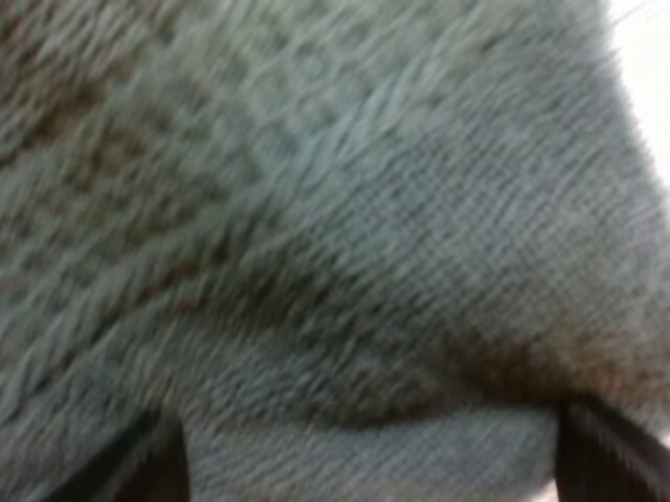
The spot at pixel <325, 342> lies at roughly 4.8 inches from the camera.
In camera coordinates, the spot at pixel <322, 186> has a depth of 4.6 inches.
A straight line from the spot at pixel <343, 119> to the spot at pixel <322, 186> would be 0.5 inches long.
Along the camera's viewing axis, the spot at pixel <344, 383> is 4.9 inches out.
